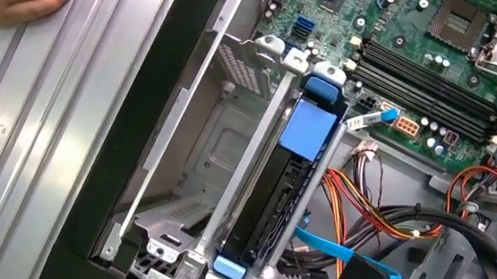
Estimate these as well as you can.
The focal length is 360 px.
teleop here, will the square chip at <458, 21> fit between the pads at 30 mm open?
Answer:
Nope.
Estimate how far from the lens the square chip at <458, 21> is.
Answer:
0.317 m.
